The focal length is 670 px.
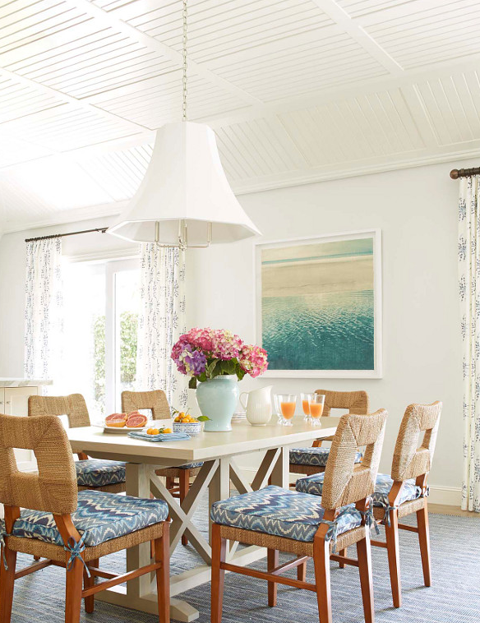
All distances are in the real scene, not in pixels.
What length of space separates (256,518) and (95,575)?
2.46 feet

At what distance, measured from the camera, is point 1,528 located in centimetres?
244

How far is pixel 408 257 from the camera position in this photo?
4981mm

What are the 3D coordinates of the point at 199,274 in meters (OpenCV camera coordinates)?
(-0.37, -0.34, 6.08)

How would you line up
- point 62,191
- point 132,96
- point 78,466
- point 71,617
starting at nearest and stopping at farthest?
point 71,617
point 78,466
point 132,96
point 62,191

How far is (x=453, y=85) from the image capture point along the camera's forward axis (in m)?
4.32

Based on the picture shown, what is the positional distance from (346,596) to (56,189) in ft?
16.6

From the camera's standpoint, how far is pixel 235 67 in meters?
4.14

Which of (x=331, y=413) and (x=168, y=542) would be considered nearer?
(x=168, y=542)

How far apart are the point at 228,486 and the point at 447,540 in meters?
1.55

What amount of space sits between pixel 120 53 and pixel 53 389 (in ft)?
13.4

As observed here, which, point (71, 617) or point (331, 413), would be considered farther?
point (331, 413)

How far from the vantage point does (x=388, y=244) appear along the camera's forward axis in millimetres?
5071

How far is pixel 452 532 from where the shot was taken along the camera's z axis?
4.07 metres

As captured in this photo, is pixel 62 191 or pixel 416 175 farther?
pixel 62 191

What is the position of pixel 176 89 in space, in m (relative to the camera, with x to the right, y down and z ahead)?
(-0.43, -1.48, 4.51)

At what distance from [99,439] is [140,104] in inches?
112

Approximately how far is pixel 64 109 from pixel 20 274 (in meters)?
3.11

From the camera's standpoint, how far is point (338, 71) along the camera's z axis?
421cm

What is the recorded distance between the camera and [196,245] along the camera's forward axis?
3.50m

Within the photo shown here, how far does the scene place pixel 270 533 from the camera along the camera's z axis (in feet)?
7.80

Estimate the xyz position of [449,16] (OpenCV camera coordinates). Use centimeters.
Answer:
(108, -152, 351)

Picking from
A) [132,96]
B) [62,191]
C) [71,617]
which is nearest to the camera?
[71,617]
